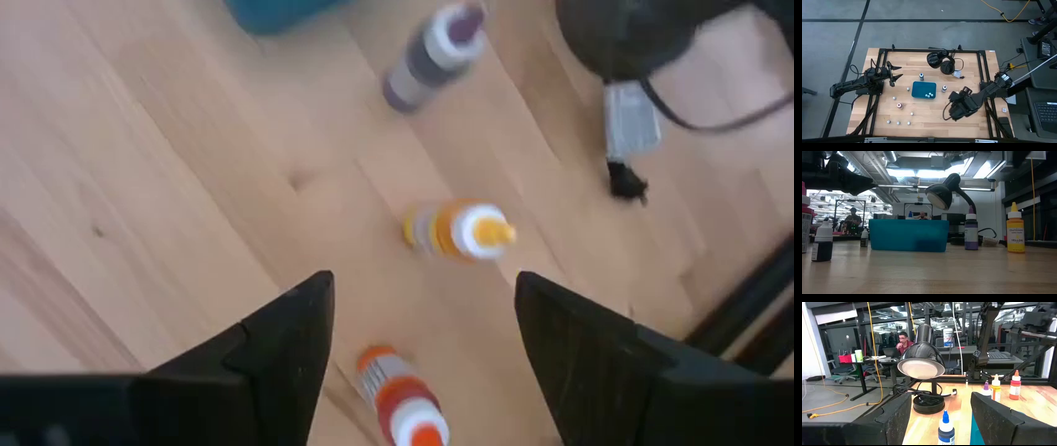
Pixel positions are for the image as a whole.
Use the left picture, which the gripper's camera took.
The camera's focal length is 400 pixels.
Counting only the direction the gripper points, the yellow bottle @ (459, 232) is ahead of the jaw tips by 10.2 cm.
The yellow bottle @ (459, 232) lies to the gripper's right.
